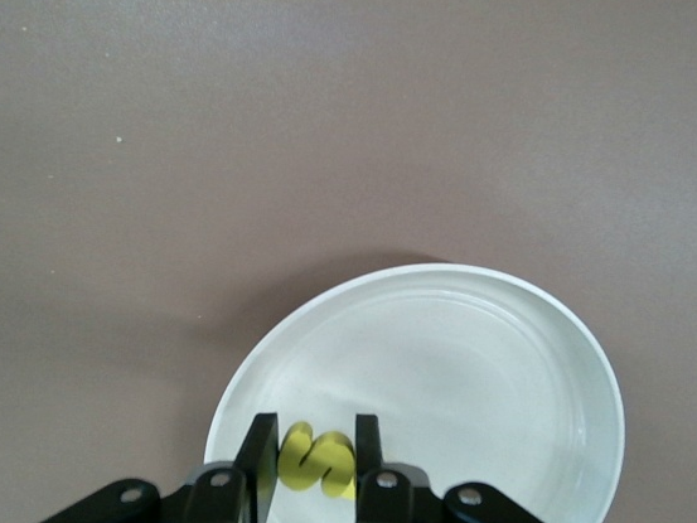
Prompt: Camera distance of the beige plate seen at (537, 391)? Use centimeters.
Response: 24.2 centimeters

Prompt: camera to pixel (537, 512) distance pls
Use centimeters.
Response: 25.2 centimeters

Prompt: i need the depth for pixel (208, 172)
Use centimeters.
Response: 21.2 centimeters

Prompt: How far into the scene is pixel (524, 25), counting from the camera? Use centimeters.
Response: 21.4 centimeters

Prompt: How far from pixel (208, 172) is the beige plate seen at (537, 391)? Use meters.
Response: 0.189 meters

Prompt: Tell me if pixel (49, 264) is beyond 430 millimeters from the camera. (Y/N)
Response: N

